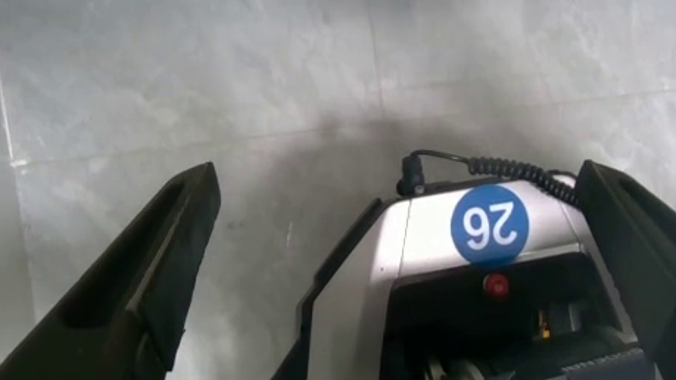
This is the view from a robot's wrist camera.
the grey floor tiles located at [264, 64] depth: 31in
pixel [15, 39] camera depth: 29in
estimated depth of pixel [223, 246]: 30in
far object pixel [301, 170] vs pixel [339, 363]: Pixel [301, 170]
